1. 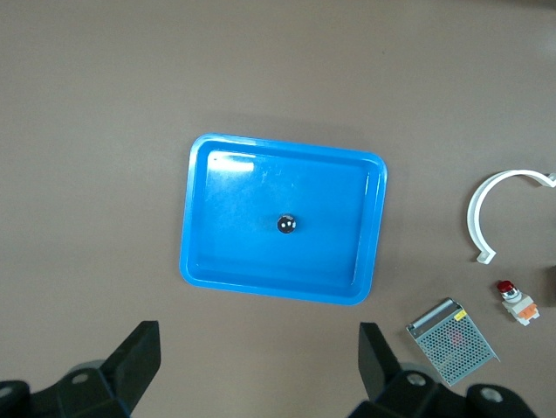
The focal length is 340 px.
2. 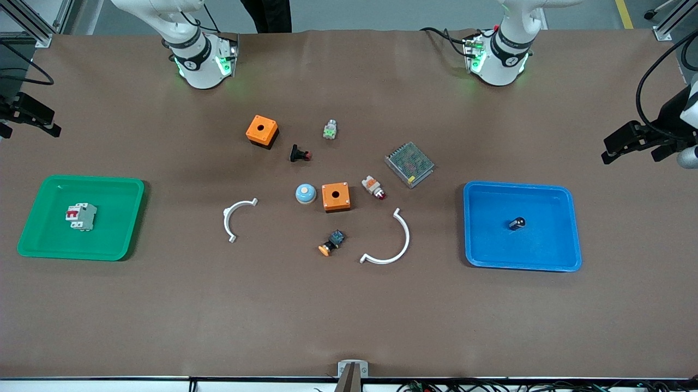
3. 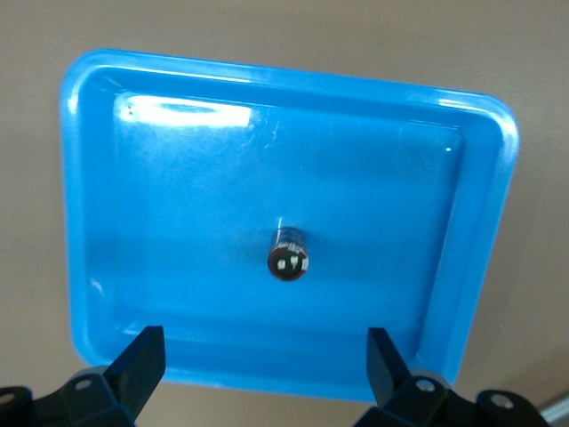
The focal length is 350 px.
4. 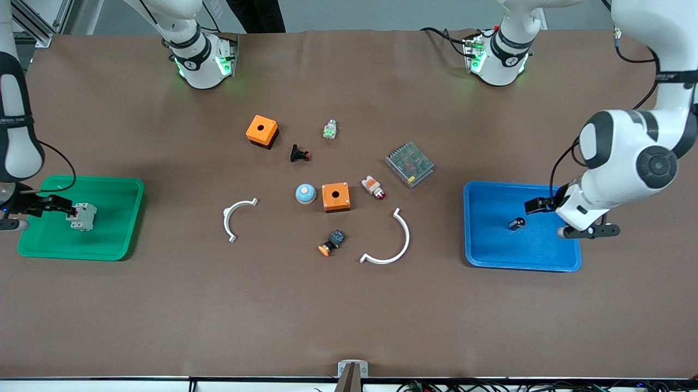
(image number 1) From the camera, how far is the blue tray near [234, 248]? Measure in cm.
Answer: 60.8 cm
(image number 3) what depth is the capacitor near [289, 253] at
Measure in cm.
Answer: 24.9 cm
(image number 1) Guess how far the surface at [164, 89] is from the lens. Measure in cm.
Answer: 58.9 cm
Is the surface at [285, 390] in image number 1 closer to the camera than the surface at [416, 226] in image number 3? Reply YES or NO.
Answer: NO
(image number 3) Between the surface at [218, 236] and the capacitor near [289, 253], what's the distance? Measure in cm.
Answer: 7.8 cm
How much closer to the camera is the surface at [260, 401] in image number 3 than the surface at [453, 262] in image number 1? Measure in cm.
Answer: 26.8 cm
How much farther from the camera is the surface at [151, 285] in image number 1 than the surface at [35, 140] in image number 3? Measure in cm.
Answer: 33.7 cm
